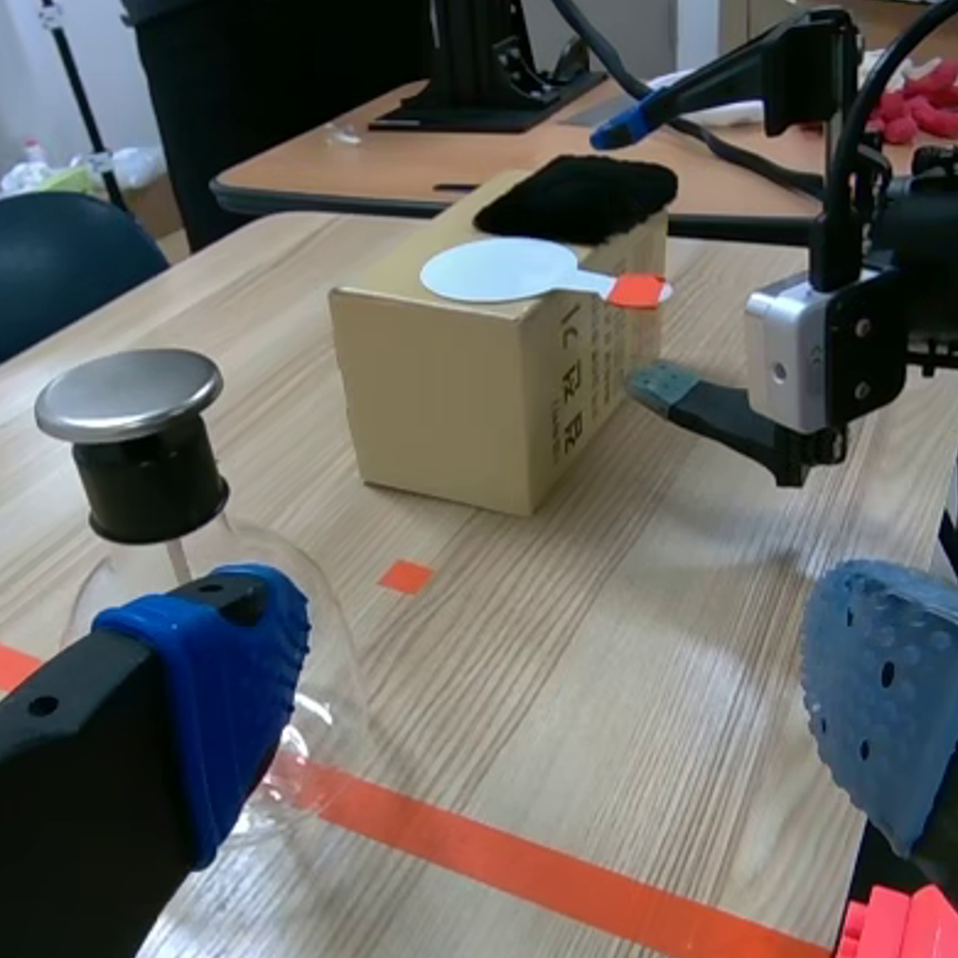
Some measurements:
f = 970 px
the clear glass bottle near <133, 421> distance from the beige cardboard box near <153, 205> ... 86.0 inches.
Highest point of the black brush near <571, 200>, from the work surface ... 4.5 inches.
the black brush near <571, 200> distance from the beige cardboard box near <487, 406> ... 4.7 inches.
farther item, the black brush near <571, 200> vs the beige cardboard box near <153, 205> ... The beige cardboard box.
